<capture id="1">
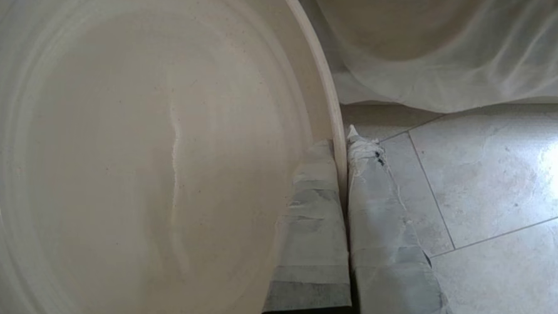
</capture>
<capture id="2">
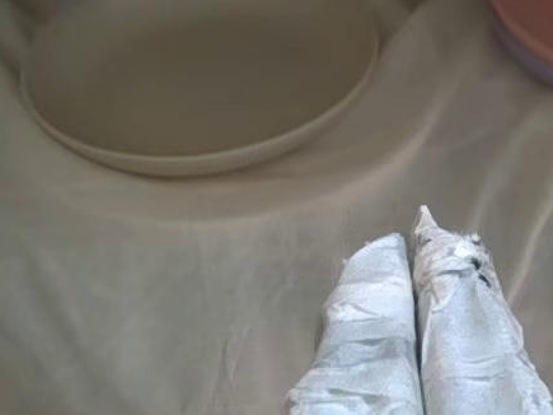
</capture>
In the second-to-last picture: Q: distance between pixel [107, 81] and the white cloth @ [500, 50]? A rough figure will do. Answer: 22 inches.
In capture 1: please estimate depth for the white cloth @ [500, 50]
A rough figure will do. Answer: 22 inches.
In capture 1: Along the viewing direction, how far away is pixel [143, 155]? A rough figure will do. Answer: 8 inches.
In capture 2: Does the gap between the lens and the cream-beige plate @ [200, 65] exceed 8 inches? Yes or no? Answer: Yes.
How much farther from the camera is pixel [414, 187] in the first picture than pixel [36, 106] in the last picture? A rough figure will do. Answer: 22 inches.
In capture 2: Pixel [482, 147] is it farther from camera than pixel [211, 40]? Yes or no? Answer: No.
